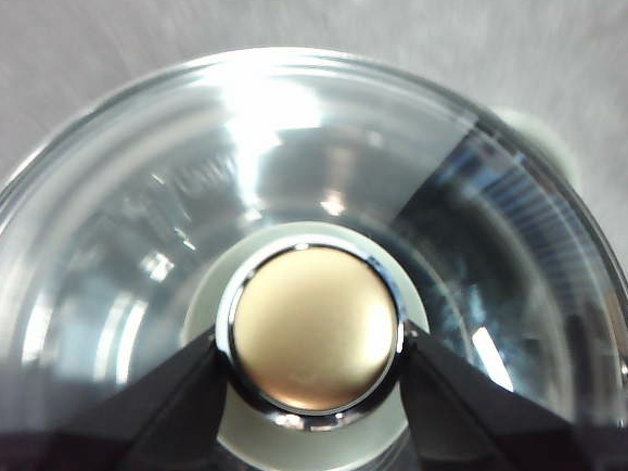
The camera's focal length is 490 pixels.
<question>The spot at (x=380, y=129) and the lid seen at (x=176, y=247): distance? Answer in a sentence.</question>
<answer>The distance is about 9.3 cm.</answer>
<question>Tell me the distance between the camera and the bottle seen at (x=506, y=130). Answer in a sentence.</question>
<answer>I don't see the bottle anywhere in the frame.</answer>
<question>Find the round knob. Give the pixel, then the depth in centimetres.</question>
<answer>(x=315, y=327), 10.8 cm</answer>
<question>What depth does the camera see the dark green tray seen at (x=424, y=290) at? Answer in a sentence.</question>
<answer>I can't spot any dark green tray.</answer>
